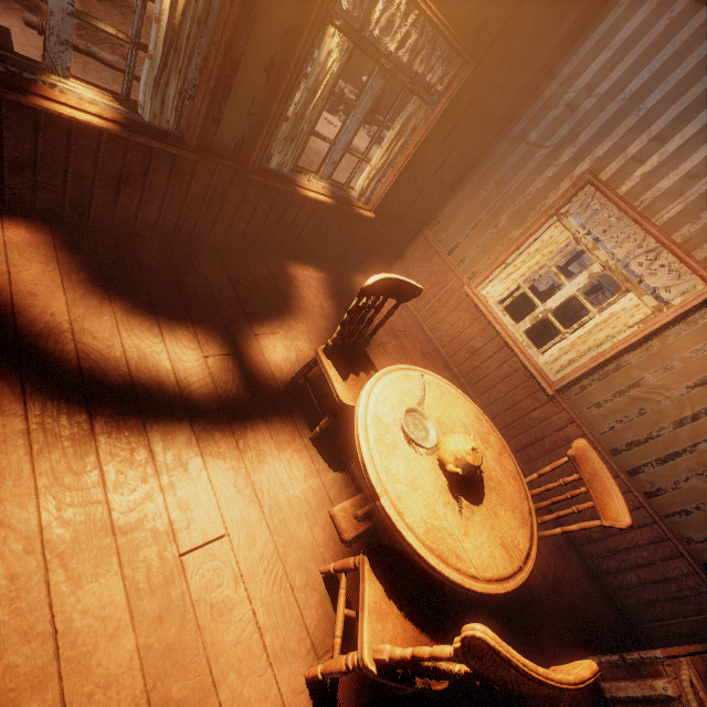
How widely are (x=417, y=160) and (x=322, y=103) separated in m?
1.40

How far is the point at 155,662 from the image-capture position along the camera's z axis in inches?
59.0

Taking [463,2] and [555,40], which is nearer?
[463,2]

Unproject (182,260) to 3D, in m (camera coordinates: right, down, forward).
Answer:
(-1.49, -0.81, 3.08)

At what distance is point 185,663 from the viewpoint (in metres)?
1.55

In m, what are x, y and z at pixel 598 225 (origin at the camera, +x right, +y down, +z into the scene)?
(2.40, -1.25, 3.46)

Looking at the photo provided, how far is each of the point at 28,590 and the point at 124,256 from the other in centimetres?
220

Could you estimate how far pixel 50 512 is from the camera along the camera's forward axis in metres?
1.60

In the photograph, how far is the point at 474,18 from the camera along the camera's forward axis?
2.88m

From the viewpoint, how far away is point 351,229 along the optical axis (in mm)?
4176

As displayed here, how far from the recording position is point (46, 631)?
139 centimetres

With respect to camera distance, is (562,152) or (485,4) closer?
(485,4)

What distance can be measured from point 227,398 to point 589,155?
411cm

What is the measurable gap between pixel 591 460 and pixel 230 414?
2481mm

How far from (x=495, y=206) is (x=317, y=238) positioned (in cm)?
215

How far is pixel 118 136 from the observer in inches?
92.7

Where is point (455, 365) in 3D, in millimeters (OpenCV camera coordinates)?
(1338, 152, 4629)

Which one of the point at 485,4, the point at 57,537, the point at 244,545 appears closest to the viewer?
the point at 57,537

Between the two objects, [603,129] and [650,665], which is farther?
[603,129]

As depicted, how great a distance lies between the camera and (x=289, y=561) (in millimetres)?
2051

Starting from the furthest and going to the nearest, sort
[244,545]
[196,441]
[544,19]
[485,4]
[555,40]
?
[555,40] → [544,19] → [485,4] → [196,441] → [244,545]

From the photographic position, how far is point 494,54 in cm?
323

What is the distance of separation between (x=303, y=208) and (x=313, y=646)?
348 centimetres
